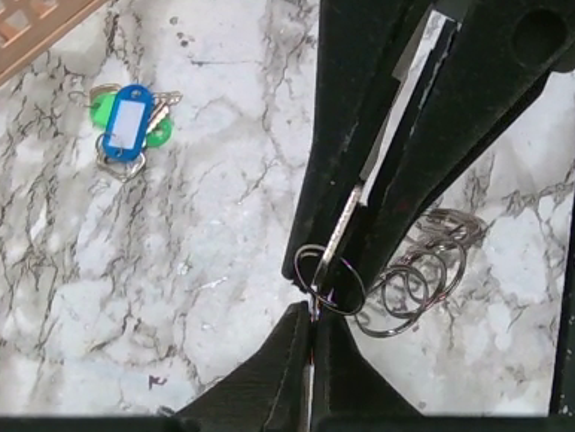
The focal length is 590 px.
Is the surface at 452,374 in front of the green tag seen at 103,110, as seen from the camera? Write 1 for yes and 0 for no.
1
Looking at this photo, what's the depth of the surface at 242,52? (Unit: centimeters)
37.8 cm
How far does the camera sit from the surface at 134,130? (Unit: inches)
13.7 in
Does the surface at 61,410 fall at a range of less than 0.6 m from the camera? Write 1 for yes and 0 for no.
1
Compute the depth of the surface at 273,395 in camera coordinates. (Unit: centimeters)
8.7 cm
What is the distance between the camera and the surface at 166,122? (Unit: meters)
0.358 m
